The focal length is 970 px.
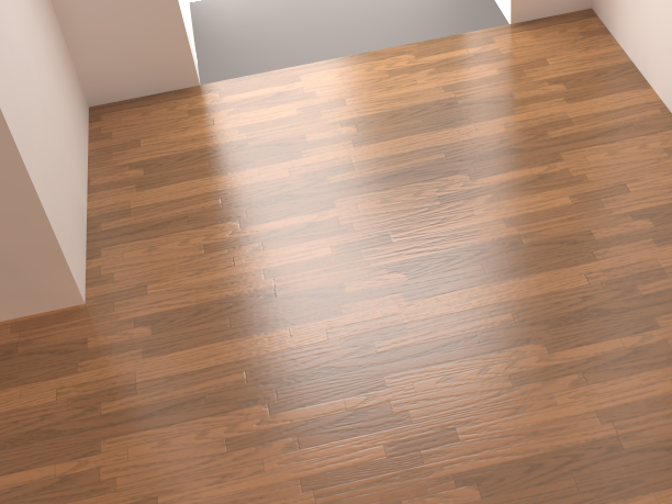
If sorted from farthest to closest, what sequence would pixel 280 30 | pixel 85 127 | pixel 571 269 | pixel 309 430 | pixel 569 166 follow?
pixel 280 30 → pixel 85 127 → pixel 569 166 → pixel 571 269 → pixel 309 430

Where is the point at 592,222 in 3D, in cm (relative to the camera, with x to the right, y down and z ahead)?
(82, -9, 309)

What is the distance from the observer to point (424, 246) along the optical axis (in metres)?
3.10

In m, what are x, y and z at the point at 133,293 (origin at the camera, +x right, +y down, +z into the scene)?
(-0.64, 0.13, 3.11)

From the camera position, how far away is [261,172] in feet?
11.4

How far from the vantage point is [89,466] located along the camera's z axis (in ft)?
8.68

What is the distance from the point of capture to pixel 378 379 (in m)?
2.74

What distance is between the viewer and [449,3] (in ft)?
15.4

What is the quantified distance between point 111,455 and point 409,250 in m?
1.10

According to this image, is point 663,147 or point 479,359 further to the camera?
point 663,147

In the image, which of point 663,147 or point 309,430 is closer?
point 309,430

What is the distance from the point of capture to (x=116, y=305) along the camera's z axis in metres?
3.08

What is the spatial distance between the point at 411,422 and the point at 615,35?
200 centimetres

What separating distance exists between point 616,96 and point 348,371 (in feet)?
5.13

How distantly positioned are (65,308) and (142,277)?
26 cm

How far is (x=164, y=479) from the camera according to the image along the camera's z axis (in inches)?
102

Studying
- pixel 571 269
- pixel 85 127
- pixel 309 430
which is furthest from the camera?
pixel 85 127

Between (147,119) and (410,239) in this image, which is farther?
(147,119)

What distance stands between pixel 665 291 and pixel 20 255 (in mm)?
1916

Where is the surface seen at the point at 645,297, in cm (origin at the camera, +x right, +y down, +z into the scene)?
(91, 13, 284)

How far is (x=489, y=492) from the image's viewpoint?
95.9 inches

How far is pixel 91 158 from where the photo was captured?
3.66 m

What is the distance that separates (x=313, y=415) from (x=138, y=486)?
1.63ft
